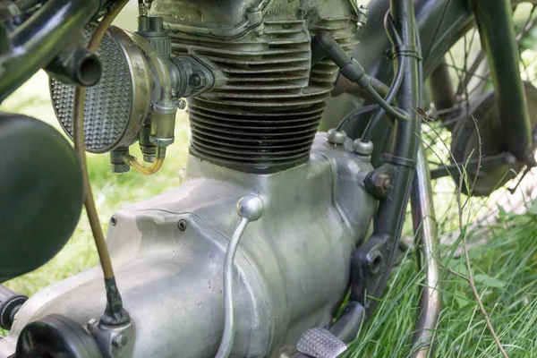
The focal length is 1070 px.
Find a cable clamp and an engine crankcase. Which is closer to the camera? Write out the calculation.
Cable clamp: pixel (399, 160), depth ~ 129.1 cm
Engine crankcase: pixel (196, 251), depth ~ 112.5 cm
Comparison: 112.5 < 129.1
Answer: engine crankcase
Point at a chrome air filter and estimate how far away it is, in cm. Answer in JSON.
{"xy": [109, 95], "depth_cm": 103.8}
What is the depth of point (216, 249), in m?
1.116
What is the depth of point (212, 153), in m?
1.209
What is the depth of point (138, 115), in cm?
101.9
